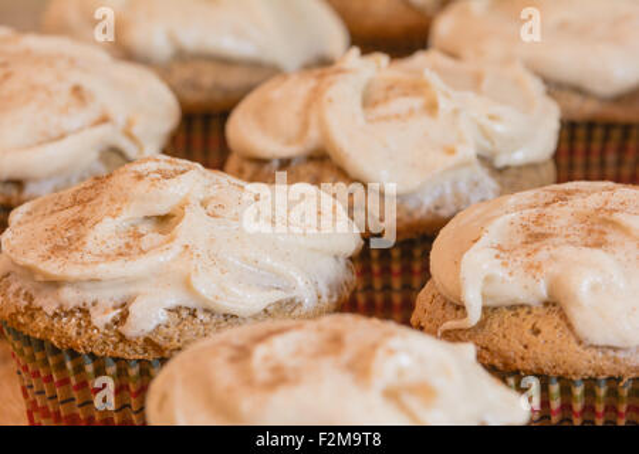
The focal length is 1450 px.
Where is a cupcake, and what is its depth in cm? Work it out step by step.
Location: (328, 378)
Edge pixels: (158, 378), (519, 397)
Size in pixels = sqrt((519 - 158)^2 + (397 - 378)^2) = 361 px
Physical size: about 6.6 cm
Depth = focal length * physical size / size in pixels = 1450 * 6.6 / 361 = 26.5 cm
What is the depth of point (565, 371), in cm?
31.1
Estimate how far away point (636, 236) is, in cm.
31.5
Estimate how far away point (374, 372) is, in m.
0.260
